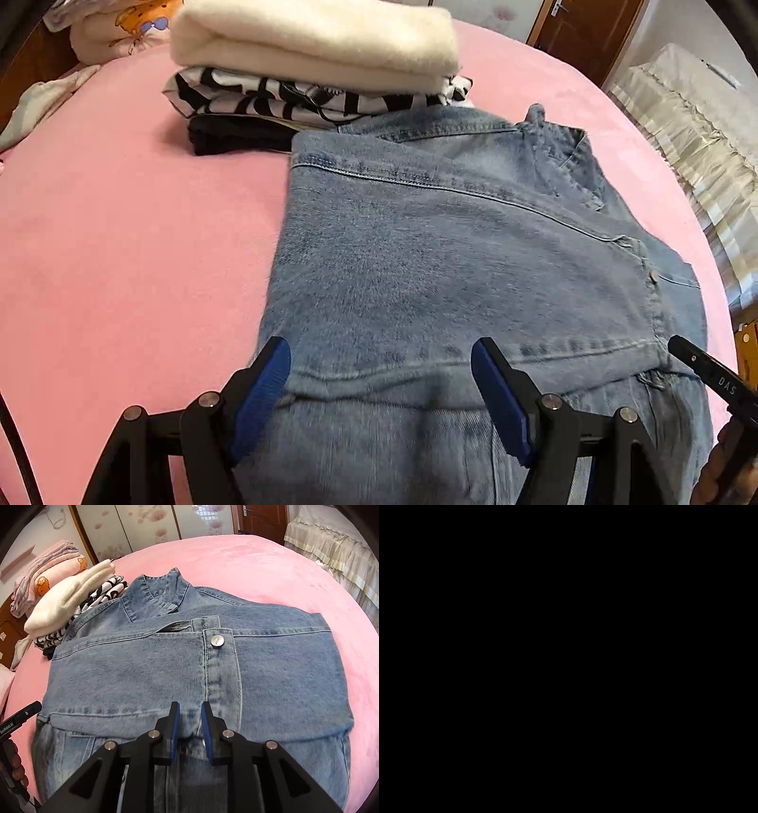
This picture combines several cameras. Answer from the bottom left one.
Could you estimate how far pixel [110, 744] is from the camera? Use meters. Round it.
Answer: 0.06
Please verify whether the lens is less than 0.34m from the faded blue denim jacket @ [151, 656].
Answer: Yes.
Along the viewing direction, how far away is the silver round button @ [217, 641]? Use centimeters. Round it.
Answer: 17
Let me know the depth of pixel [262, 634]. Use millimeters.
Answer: 176
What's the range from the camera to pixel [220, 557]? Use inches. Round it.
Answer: 16
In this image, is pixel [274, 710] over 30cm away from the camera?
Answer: No.
